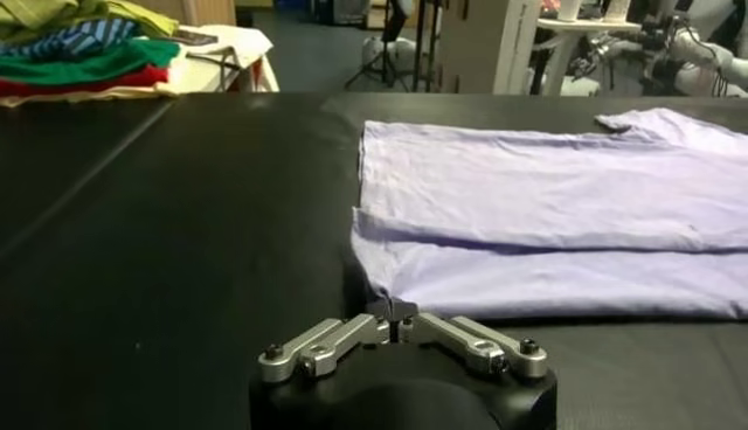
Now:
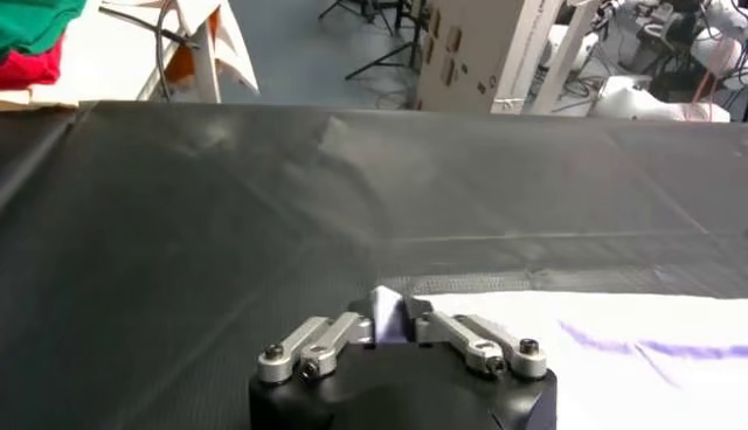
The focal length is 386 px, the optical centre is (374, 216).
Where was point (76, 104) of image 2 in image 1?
[177, 94]
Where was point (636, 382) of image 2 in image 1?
[484, 186]
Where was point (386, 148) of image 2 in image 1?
[362, 108]
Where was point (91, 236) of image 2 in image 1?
[192, 138]
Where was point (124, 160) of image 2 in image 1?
[207, 114]
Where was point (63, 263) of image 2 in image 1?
[180, 146]
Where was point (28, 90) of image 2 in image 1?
[154, 85]
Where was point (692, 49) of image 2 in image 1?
[676, 83]
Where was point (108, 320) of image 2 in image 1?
[203, 162]
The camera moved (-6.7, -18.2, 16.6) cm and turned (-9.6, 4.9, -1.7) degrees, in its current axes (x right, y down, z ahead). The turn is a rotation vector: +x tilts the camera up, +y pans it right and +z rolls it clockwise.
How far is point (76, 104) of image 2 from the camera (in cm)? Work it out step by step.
In image 1: (177, 94)
Lens distortion: small
With the camera's turn undone = (177, 94) rotated by (9.6, -4.9, 1.7) degrees = (122, 2)
Disparity in y = 2 - 104 = -102 px
Pixels from centre = 2 - 216 = -214 px
Depth = (focal length · move down - pixels from centre · move ahead) / disparity = (386 · (-18.2) - (-214) · 16.6) / (-102) = (-7025.2 - (-3552.4)) / (-102) = -3472.8 / (-102) = 34.0 cm
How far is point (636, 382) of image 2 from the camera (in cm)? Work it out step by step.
In image 1: (484, 186)
Lens distortion: small
With the camera's turn undone = (484, 186) rotated by (9.6, -4.9, 1.7) degrees = (453, 124)
Disparity in y = 124 - 382 = -258 px
Pixels from centre = 124 - 216 = -92 px
Depth = (focal length · move down - pixels from centre · move ahead) / disparity = (386 · (-18.2) - (-92) · 16.6) / (-258) = (-7025.2 - (-1527.2)) / (-258) = -5498 / (-258) = 21.3 cm
